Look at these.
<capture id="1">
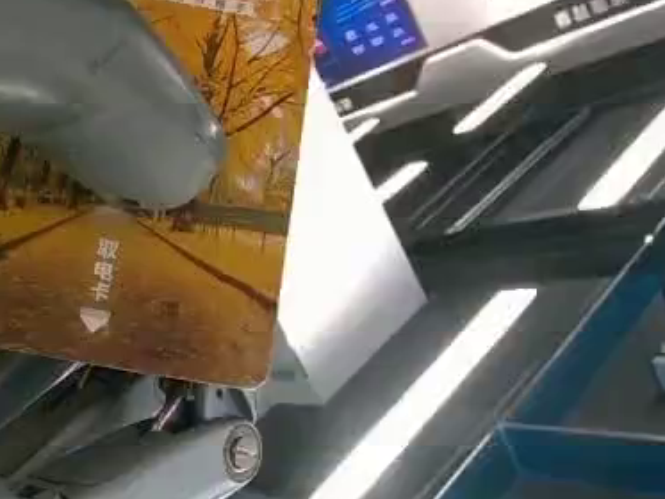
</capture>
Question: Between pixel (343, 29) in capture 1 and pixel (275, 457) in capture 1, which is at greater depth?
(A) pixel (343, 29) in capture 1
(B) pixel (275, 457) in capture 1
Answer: (A)

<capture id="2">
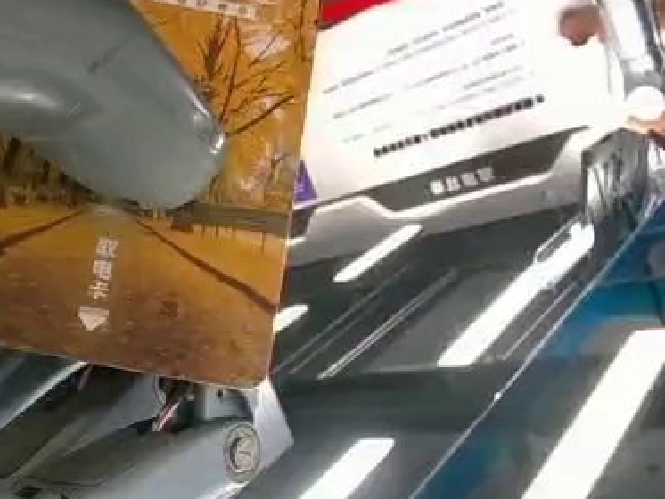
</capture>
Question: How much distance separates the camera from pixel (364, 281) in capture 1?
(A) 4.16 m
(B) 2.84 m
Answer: (A)

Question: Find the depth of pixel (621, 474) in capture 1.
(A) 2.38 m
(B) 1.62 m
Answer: (A)

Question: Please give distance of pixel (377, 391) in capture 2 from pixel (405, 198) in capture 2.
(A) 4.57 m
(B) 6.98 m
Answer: (A)

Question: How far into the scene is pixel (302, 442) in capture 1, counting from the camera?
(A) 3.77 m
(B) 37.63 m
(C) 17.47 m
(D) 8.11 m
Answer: (A)

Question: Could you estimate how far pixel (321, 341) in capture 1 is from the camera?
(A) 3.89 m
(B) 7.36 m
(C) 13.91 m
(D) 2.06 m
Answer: (A)

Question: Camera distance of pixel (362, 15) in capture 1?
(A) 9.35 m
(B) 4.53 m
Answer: (A)

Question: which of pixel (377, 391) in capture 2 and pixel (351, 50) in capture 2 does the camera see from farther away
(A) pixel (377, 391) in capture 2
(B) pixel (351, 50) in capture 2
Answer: (B)

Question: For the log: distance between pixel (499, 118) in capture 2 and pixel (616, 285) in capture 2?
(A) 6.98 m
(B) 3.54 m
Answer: (B)

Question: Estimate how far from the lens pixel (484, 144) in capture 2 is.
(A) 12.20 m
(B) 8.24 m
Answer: (B)

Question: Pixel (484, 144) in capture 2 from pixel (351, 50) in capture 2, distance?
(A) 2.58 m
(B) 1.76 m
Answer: (B)

